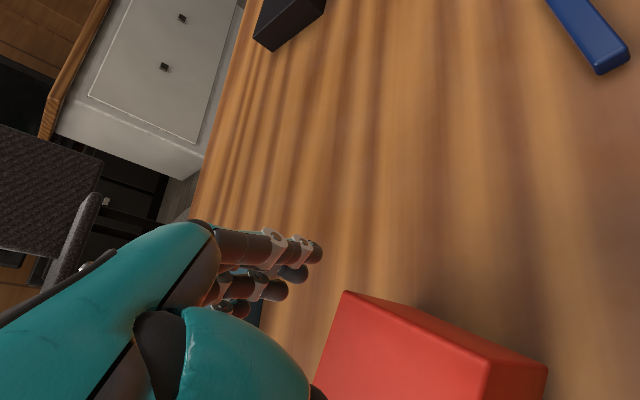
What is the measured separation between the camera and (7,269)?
210.5 cm

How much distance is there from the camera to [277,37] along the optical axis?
0.446 meters

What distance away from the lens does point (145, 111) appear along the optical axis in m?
1.714

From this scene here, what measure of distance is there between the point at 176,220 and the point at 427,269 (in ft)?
6.805

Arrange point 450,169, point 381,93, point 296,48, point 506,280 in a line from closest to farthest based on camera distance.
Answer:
point 506,280 < point 450,169 < point 381,93 < point 296,48

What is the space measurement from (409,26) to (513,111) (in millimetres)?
132

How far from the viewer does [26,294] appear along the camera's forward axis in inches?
84.22

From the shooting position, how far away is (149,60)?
1787 millimetres

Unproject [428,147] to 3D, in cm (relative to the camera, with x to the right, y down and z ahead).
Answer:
(6.9, -3.3, 21.5)

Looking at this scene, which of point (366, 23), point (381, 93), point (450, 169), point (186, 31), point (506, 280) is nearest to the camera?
point (506, 280)

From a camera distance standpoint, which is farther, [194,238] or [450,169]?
[450,169]

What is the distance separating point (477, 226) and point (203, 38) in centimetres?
226.3

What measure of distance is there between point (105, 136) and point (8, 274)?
1.181 metres

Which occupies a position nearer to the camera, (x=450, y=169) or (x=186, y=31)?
(x=450, y=169)

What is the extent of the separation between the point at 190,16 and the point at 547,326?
2.370 meters

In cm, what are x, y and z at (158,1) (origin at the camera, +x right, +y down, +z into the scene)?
(-90.7, -111.5, 189.9)

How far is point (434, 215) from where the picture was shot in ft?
0.640

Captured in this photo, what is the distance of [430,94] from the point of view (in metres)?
0.229

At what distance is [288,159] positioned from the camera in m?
0.342

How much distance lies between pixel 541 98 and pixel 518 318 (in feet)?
0.358

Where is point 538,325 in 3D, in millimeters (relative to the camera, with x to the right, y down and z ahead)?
(91, 52, 141)

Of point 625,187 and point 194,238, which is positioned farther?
point 625,187

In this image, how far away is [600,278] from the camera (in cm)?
13.1
